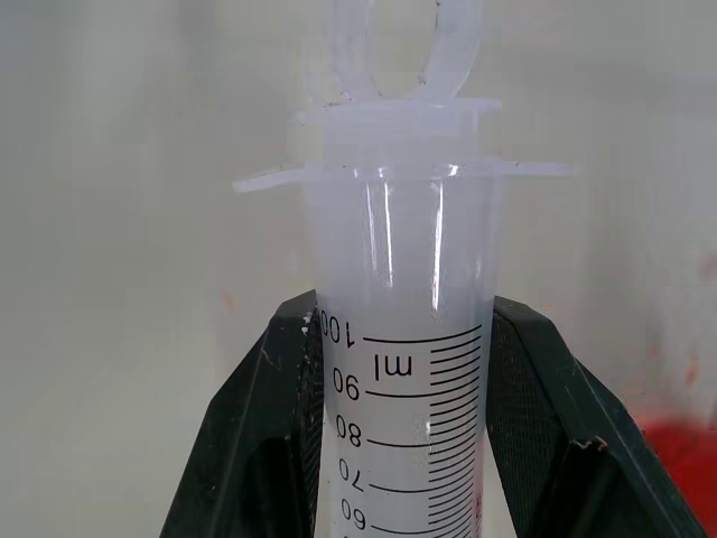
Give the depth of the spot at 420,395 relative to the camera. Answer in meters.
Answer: 0.079 m
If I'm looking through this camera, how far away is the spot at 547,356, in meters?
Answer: 0.070 m
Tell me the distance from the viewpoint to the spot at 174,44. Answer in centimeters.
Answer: 12.6 cm
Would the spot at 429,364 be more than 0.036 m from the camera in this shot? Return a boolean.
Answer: true
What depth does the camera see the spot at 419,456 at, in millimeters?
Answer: 82 mm
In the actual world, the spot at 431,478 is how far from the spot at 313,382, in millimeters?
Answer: 30 mm
